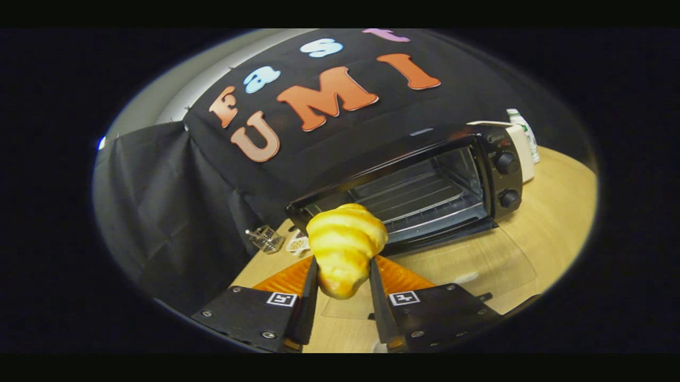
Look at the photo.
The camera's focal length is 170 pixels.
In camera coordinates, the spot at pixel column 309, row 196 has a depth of 25 centimetres.
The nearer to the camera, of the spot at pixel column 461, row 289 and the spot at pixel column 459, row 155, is the spot at pixel column 461, row 289.
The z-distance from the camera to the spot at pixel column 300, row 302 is 7 centimetres.
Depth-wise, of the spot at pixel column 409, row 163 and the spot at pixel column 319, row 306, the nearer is the spot at pixel column 409, row 163.
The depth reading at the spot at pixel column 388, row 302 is 7 centimetres.
